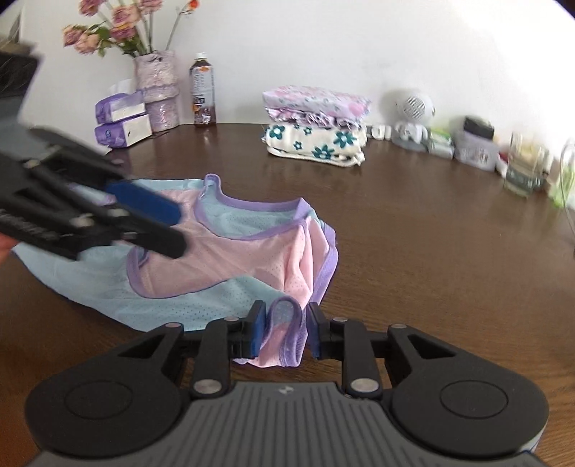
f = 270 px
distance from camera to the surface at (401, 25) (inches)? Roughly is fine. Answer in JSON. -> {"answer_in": 16}
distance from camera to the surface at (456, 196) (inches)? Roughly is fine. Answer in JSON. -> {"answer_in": 13}
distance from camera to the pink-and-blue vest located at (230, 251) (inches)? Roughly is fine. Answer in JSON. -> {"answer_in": 9}
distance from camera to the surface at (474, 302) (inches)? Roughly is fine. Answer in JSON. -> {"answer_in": 7}
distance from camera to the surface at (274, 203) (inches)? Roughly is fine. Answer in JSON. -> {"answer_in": 11}
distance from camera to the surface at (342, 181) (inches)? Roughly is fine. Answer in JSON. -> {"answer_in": 14}
